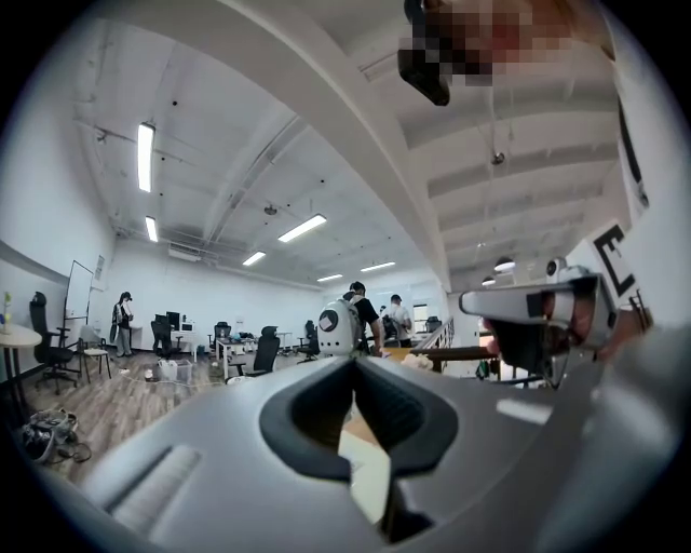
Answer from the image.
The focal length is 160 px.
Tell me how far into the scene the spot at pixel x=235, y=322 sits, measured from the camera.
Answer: Close to 4.66 meters.
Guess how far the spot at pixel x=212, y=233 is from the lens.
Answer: Depth: 3.48 meters.
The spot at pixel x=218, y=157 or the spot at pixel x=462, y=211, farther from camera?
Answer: It would be the spot at pixel x=462, y=211.
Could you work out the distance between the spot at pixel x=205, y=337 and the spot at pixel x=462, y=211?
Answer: That's roughly 8.20 meters.
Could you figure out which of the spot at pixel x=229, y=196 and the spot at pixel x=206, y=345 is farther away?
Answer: The spot at pixel x=206, y=345 is more distant.
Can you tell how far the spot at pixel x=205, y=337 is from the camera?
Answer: Approximately 3.84 meters.
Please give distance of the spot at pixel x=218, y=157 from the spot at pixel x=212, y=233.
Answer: Around 2.43 meters, point to point.
